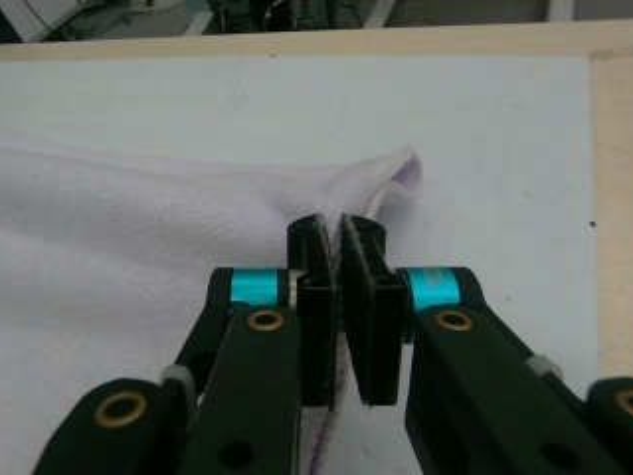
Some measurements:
I'd like to know which is nearer the camera: point (430, 202) or point (198, 272).
[A] point (198, 272)
[B] point (430, 202)
A
I'd like to know which is nearer the camera: point (618, 295) or point (394, 301).
[A] point (394, 301)
[B] point (618, 295)
A
I'd like to know which is nearer the camera: point (418, 375) or point (105, 317).
[A] point (418, 375)
[B] point (105, 317)
A
Guess how far point (129, 250) is from the lens.
[A] 6.8 inches
[B] 3.5 inches
A
Estimate the real-world distance between point (618, 295) and point (430, 202).
[A] 8.3 inches
[B] 3.2 inches
[C] 13.3 inches
[D] 5.2 inches
B
need distance point (198, 272) to point (394, 301)
[A] 2.1 inches
[B] 4.2 inches
B
Between point (129, 250) and point (105, 317), what's the distance?
[A] 7.4 inches
[B] 2.1 inches
[C] 1.1 inches
[D] 3.9 inches
C
